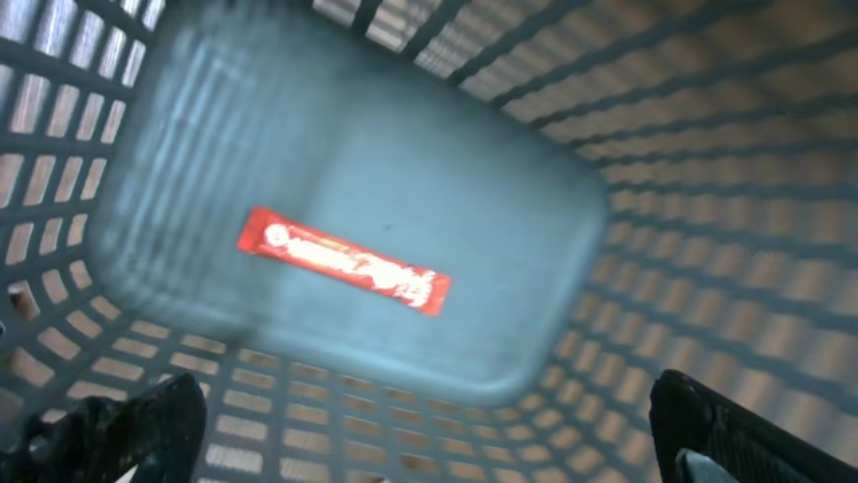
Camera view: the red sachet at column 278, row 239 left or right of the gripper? Left, judging by the image.
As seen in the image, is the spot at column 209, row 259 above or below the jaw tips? The spot at column 209, row 259 appears above the jaw tips in the image.
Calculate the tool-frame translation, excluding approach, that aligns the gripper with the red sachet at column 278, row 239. Move 10.6cm to the left and 6.0cm down.
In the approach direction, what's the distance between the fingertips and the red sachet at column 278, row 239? 20.4cm along the approach axis.
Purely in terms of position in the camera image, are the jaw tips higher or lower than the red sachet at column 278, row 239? The jaw tips are lower in the camera image.
